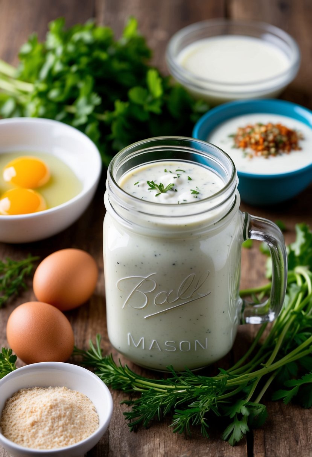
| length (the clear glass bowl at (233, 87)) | 12.7 cm |
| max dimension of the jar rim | 7.7 cm |
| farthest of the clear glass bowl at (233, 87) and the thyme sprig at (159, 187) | the clear glass bowl |
